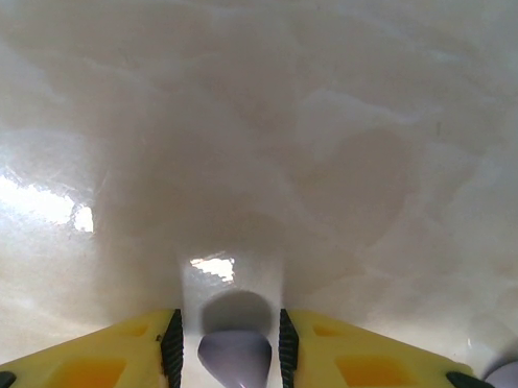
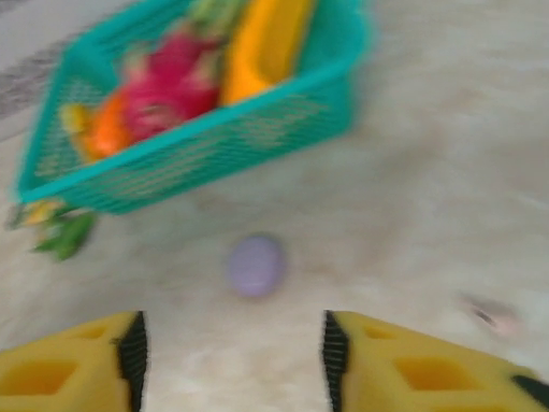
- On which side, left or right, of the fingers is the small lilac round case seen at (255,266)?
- Right
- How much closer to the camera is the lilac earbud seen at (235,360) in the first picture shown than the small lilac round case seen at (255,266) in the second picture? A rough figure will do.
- 240 mm
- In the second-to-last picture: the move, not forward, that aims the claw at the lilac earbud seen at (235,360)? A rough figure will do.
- 1 mm to the right and 3 mm down
